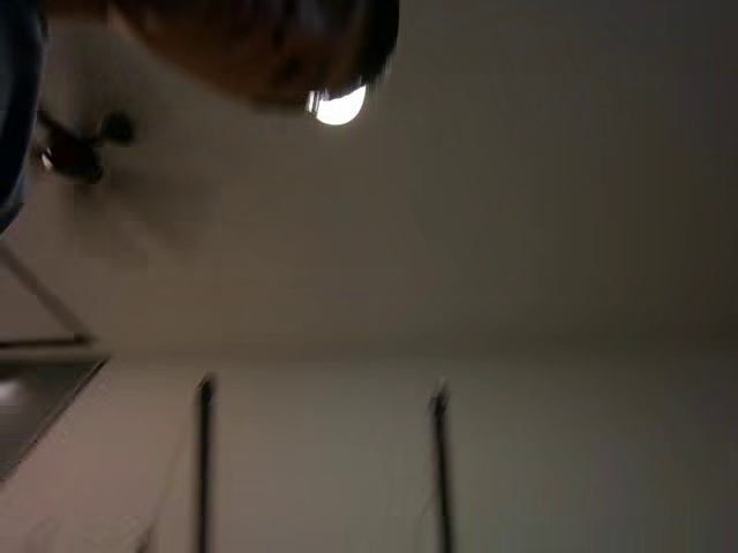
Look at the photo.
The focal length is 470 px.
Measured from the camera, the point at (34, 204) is 126.9 cm away.
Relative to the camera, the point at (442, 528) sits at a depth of 72.5 cm.
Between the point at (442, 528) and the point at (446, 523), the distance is 1.9 cm.
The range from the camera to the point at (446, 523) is 74.1 cm.
